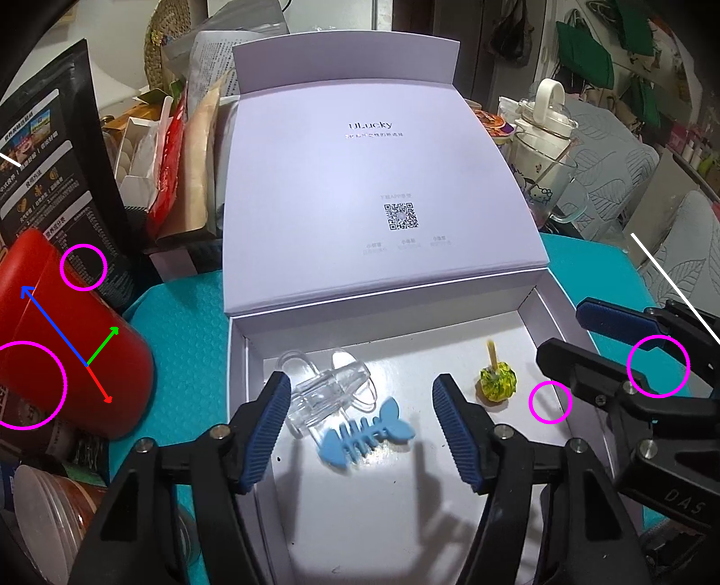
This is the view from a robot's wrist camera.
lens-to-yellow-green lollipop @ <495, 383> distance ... 15.6 cm
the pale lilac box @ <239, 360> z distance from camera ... 14.3 cm
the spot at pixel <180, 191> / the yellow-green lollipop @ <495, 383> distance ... 26.9 cm
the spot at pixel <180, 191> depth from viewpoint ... 17.4 cm
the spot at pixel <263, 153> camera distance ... 17.1 cm
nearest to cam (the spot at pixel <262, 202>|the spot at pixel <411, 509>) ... the spot at pixel <411, 509>
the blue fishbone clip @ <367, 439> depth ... 15.2 cm
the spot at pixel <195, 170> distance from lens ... 17.2 cm
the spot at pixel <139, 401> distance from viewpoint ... 14.9 cm
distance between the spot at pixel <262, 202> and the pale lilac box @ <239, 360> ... 9.8 cm
